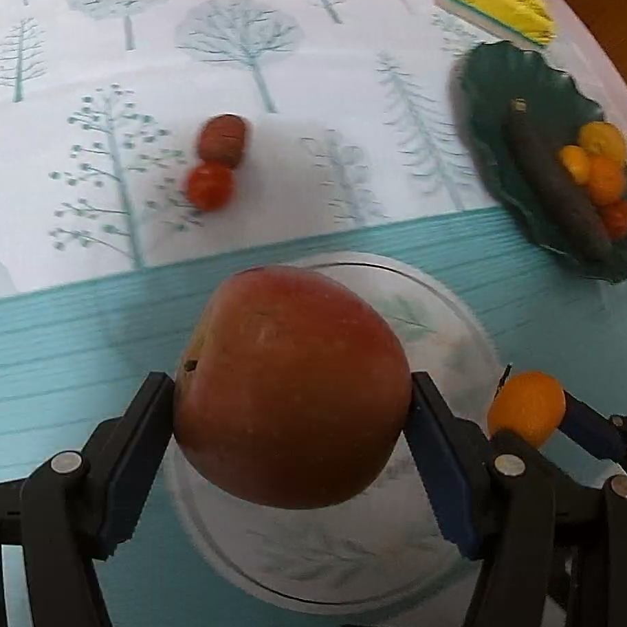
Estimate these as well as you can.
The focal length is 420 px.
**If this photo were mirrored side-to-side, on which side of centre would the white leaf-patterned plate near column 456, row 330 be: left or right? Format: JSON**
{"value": "left"}

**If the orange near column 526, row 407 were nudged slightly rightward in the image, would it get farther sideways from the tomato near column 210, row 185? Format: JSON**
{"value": "yes"}

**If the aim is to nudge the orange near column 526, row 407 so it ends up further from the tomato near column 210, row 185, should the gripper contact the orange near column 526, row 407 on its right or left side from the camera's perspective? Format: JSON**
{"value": "left"}

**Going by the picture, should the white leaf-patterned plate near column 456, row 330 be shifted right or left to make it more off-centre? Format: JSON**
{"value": "right"}

